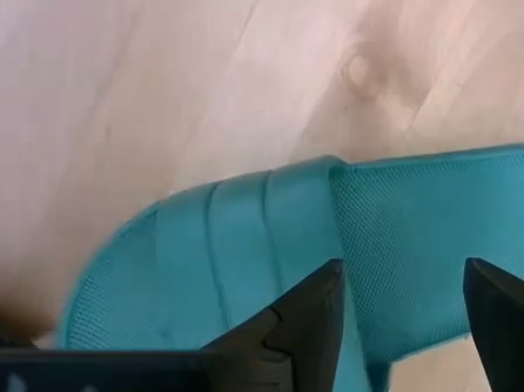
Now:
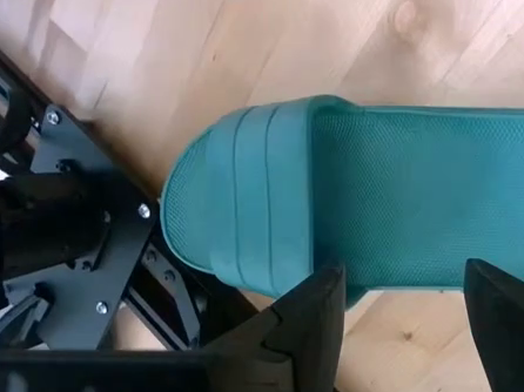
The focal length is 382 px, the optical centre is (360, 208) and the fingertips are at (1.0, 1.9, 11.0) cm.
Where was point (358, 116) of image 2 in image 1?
[352, 175]
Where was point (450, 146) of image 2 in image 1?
[450, 190]
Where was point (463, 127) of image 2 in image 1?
[458, 170]
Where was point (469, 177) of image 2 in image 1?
[472, 217]
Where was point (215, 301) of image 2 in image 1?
out of view
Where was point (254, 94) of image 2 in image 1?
[180, 171]
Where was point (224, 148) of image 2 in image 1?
[190, 230]
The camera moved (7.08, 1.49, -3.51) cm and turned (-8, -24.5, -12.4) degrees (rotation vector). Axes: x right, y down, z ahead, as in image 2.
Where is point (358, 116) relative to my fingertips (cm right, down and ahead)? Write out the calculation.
In image 1: (352, 175)
Lens distortion: small
Corrected for the turn = (352, 175) rotated by (8, 24.5, 12.4) degrees = (540, 132)
Shift in x = 540 - 358 = 182 px
Pixels from centre = 540 - 360 = 180 px
Depth = (focal length * move right - pixels from centre * move ahead) / shift = (382 * 7.08 - 180 * (-3.51)) / 182 = (2704.56 - (-631.8)) / 182 = 3336.36 / 182 = 18.3 cm
Right of the camera = (x - centre x) * depth / focal length = (358 - 360) * 18.3 / 382 = -0.1 cm
Down from the camera = (y - centre y) * depth / focal length = (116 - 208) * 18.3 / 382 = -4.4 cm
Offset = (right, down, depth) - fingertips = (-0.1, -4.4, 18.3) - (1.0, 1.9, 11.0) = (-1.1, -6.3, 7.3) cm
Between the fingers? no
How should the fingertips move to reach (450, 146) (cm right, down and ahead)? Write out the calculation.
In image 1: (450, 190)
Lens distortion: small
Corrected for the turn = (450, 190) rotated by (8, 24.5, 12.4) degrees = (667, 171)
Shift in x = 667 - 450 = 217 px
Pixels from centre = 667 - 360 = 307 px
Depth = (focal length * move right - pixels from centre * move ahead) / shift = (382 * 7.08 - 307 * (-3.51)) / 217 = (2704.56 - (-1077.57)) / 217 = 3782.13 / 217 = 17.4 cm
Right of the camera = (x - centre x) * depth / focal length = (450 - 360) * 17.4 / 382 = 4.1 cm
Down from the camera = (y - centre y) * depth / focal length = (146 - 208) * 17.4 / 382 = -2.8 cm
Offset = (right, down, depth) - fingertips = (4.1, -2.8, 17.4) - (1.0, 1.9, 11.0) = (3.1, -4.7, 6.4) cm
Between the fingers? no
